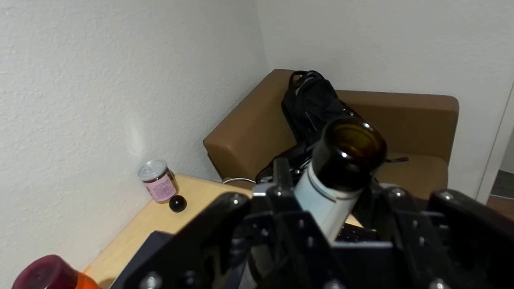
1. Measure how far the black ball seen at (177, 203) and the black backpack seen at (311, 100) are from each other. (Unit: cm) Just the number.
62
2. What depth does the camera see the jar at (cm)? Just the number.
87
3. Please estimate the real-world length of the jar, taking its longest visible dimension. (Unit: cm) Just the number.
13
